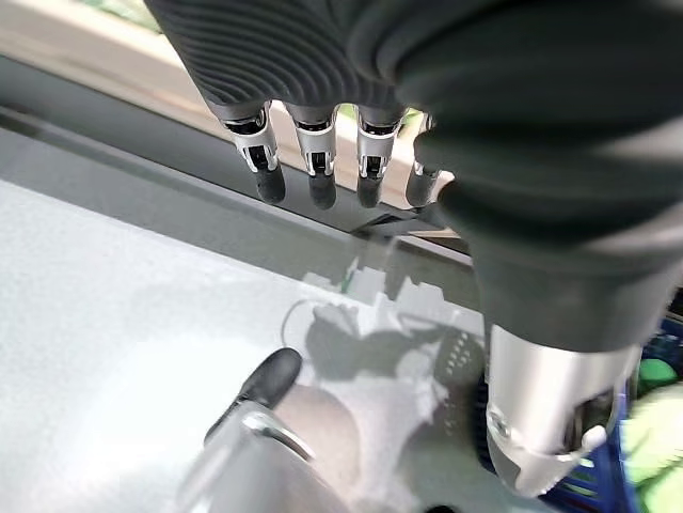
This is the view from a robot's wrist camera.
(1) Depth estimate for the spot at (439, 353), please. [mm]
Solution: About 702 mm.
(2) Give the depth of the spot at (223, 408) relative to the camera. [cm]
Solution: About 58.5 cm.
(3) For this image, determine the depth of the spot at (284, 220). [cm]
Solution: About 68.3 cm.
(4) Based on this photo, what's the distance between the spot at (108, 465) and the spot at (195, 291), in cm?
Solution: About 30.5 cm.
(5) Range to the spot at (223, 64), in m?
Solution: About 0.073 m.
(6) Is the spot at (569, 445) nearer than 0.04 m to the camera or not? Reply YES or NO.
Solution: NO.
